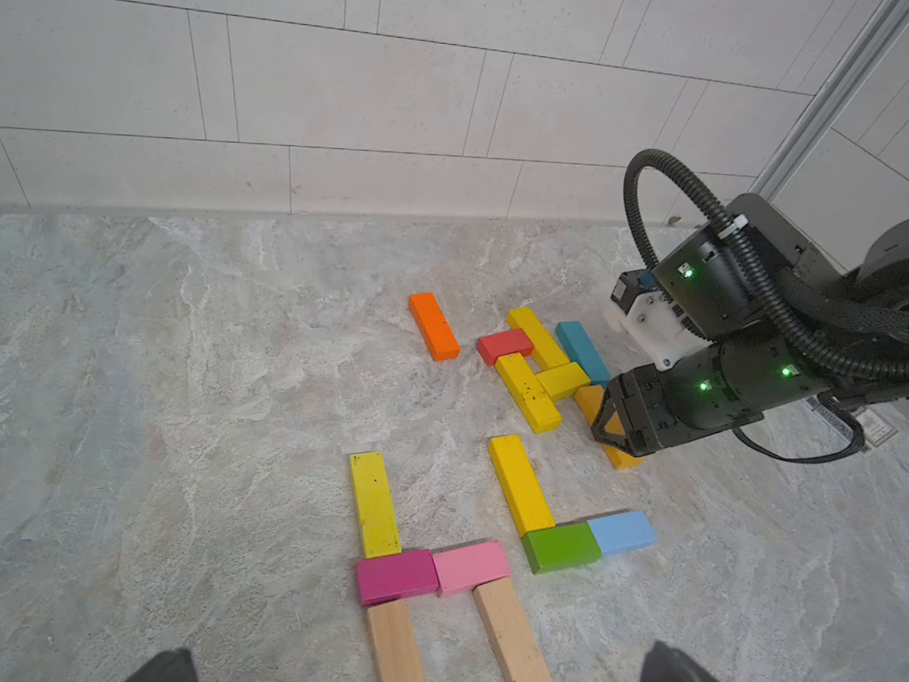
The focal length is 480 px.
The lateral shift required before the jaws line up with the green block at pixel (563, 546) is 11.7 centimeters right.
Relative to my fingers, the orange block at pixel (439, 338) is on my right.
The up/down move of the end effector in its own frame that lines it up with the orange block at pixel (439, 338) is 9.5 centimeters down.
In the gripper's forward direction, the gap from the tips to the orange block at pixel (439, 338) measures 42.1 centimeters.
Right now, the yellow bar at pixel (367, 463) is 31.5 centimeters from the gripper tips.
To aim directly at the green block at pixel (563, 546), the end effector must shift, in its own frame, down.
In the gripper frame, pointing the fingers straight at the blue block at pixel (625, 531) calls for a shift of 17.7 centimeters right and 20.1 centimeters down.
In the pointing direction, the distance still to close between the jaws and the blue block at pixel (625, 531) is 25.8 centimeters.
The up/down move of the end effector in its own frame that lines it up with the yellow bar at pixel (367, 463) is 14.6 centimeters down.
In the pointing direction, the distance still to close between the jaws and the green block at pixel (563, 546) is 23.8 centimeters.
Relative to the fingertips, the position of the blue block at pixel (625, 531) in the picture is higher.
